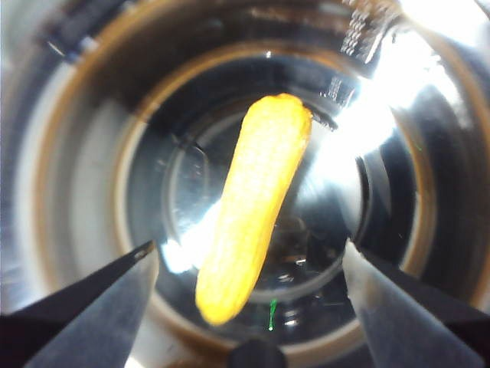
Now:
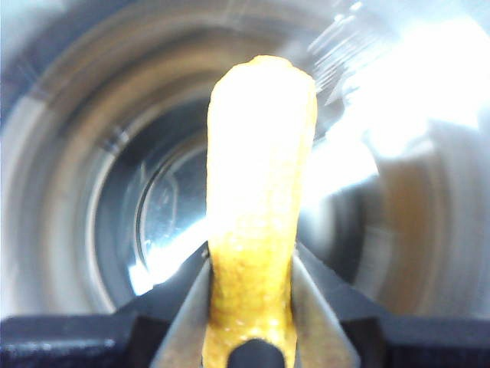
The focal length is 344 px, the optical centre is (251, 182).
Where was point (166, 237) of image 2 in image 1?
[195, 205]
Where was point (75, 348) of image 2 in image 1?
on the gripper
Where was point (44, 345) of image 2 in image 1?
on the gripper
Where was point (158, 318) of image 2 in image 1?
on the gripper
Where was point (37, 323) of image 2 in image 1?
on the gripper
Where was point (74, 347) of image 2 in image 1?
on the gripper
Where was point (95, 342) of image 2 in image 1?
on the gripper
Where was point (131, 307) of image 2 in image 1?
on the gripper
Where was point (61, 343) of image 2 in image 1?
on the gripper
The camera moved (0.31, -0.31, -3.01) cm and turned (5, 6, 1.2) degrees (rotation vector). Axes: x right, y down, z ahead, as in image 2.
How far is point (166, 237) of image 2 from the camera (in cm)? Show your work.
Match in image 1: (195, 205)
Lens distortion: small
Corrected for the turn = (195, 205) rotated by (-5, -6, -1.2) degrees = (157, 238)
Disparity in x = 157 − 166 = -9 px, too small to triangulate
Depth ≈ 25.3 cm
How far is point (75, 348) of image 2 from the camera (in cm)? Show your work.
Match in image 1: it moves with the camera, so can't triangulate
Depth ≈ 6.6 cm
